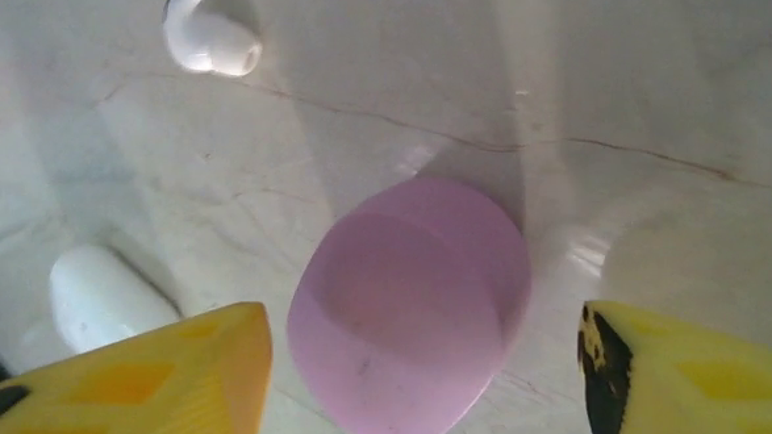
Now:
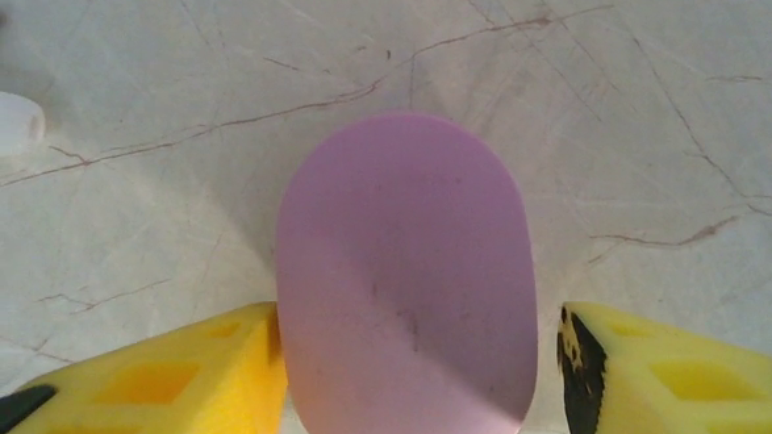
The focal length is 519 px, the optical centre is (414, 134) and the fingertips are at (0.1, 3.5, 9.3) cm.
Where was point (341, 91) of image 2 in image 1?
[480, 137]
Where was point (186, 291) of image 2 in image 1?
[321, 215]
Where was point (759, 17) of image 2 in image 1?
out of view
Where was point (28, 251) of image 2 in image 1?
[237, 134]
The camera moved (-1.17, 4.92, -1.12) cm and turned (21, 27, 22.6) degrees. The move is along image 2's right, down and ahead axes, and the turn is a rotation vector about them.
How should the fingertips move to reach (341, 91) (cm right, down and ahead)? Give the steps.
Same point in image 1: (480, 137)
Lens distortion: small
Corrected for the turn = (480, 137) rotated by (-21, -27, -22.6) degrees = (265, 364)
Parallax in y = 364 - 91 = 273 px
Pixels from centre = 364 - 134 = 230 px
Depth = (focal length × move down - pixels from centre × move ahead) / parallax = (519 × 4.92 - 230 × (-1.12)) / 273 = (2553.48 - (-257.6)) / 273 = 2811.08 / 273 = 10.3 cm
Right of the camera = (x - centre x) × depth / focal length = (341 - 414) × 10.3 / 519 = -1.4 cm
Down from the camera = (y - centre y) × depth / focal length = (91 - 134) × 10.3 / 519 = -0.9 cm
Offset = (right, down, depth) - fingertips = (-1.4, -0.9, 10.3) - (0.1, 3.5, 9.3) = (-1.5, -4.4, 1.0) cm
Would the fingertips close on that exact spot? no
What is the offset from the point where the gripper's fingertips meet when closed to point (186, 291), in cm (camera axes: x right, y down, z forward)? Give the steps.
Same point in image 1: (321, 215)
Lens distortion: small
Corrected for the turn = (321, 215) rotated by (-21, -27, -22.6) degrees = (88, 585)
Parallax in y = 585 - 291 = 294 px
Pixels from centre = 585 - 134 = 451 px
Depth = (focal length × move down - pixels from centre × move ahead) / parallax = (519 × 4.92 - 451 × (-1.12)) / 294 = (2553.48 - (-505.12)) / 294 = 3058.6 / 294 = 10.4 cm
Right of the camera = (x - centre x) × depth / focal length = (186 - 414) × 10.4 / 519 = -4.6 cm
Down from the camera = (y - centre y) × depth / focal length = (291 - 134) × 10.4 / 519 = 3.1 cm
Offset = (right, down, depth) - fingertips = (-4.6, 3.1, 10.4) - (0.1, 3.5, 9.3) = (-4.7, -0.4, 1.1) cm
Would the fingertips close on that exact spot? maybe
